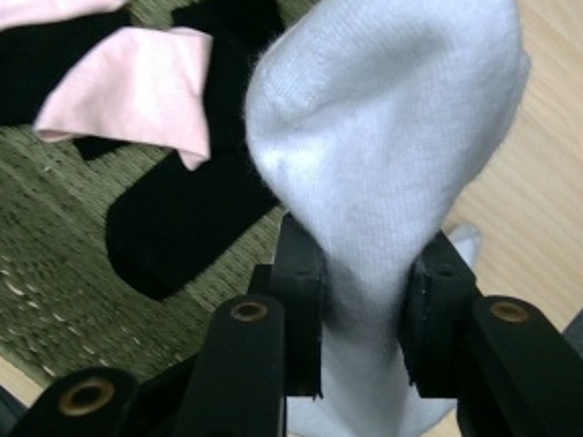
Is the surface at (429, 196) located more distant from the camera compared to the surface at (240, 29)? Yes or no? no
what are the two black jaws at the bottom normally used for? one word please gripping
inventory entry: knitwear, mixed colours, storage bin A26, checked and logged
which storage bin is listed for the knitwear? bin A26
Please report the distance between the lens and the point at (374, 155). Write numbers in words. eight centimetres
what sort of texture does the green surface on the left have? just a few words coarse and woven
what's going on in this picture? a black gripper is holding up a pale white sock, with pink and black clothing that looks like socks on a green mat over a light wood-look floor.
